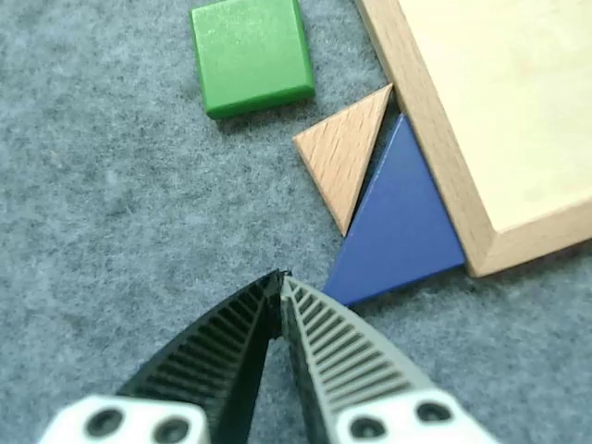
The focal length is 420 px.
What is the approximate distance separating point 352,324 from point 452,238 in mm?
42

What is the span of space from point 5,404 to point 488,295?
16.1 centimetres

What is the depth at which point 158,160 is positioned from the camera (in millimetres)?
140

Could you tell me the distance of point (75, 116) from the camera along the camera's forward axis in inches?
5.64

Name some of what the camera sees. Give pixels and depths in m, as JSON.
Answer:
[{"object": "green square", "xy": [252, 54], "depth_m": 0.129}, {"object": "dark blue triangle", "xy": [399, 223], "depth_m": 0.120}, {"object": "wooden triangle", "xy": [347, 154], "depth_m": 0.124}]

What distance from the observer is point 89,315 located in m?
0.139

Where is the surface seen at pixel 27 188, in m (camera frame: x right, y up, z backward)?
(-0.092, 0.012, -0.144)

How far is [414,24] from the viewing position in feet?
0.417

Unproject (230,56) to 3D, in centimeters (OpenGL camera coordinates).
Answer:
(-2.0, 5.1, -13.0)

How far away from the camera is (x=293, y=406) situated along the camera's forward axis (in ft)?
0.420

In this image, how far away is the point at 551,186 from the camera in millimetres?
121

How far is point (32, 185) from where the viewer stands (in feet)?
0.471

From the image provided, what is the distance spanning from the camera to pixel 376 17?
0.413ft

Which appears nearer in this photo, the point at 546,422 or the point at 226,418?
the point at 226,418

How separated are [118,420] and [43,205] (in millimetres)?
97

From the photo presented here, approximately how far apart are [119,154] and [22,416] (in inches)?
3.68

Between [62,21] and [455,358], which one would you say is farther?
[62,21]

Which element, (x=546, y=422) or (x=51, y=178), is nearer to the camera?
(x=546, y=422)
